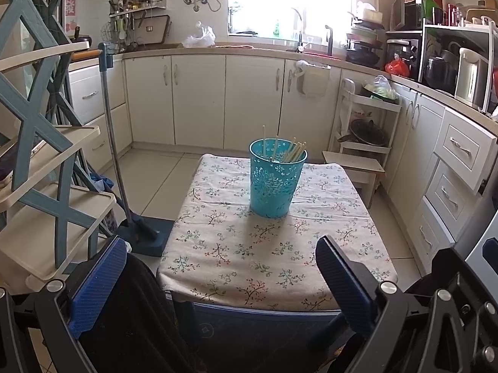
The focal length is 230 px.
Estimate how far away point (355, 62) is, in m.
1.45
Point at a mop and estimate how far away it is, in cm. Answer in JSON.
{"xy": [147, 235], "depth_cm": 94.4}
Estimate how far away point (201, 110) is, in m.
1.56
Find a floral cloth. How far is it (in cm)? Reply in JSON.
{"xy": [230, 256], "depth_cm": 44.2}
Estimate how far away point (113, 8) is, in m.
1.56
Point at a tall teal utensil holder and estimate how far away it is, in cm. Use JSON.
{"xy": [274, 180], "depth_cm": 48.7}
